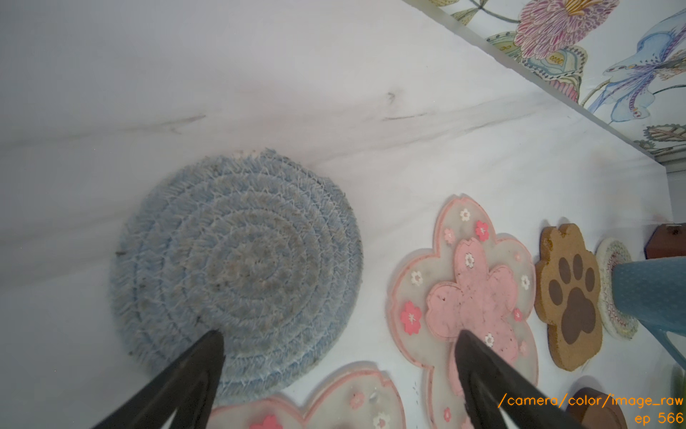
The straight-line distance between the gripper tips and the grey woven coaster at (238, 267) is 2.2 inches.
